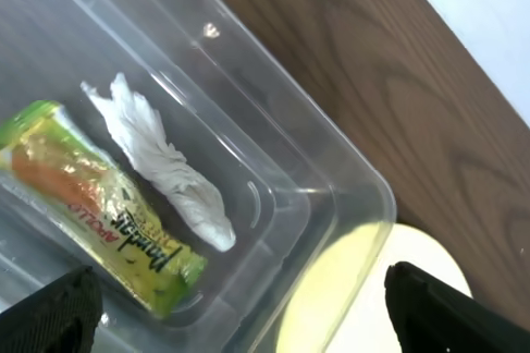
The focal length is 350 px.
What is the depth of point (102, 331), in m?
0.203
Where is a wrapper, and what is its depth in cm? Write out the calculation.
Position in the image: (38, 156)
Edge pixels: (0, 127), (196, 278)
Apparent span = √((196 - 0)² + (278 - 127)²) = 247 px
Actual span ≈ 13.5 cm
Depth = focal length × actual span / apparent span = 350 × 13.5 / 247 = 19.1 cm
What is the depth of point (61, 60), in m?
0.208
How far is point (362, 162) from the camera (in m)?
0.163
